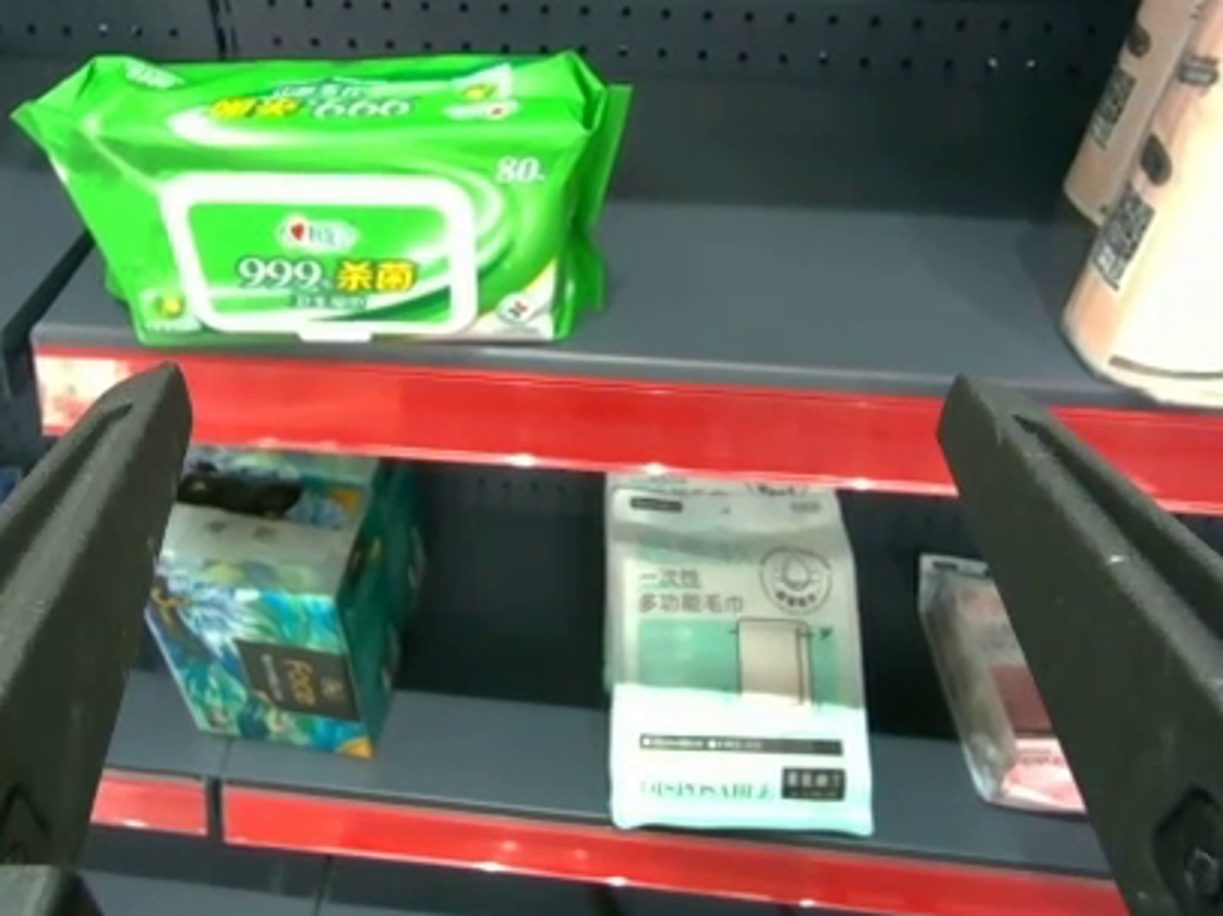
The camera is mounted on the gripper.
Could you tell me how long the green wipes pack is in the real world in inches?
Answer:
7.7 inches
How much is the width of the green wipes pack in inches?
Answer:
4.1 inches
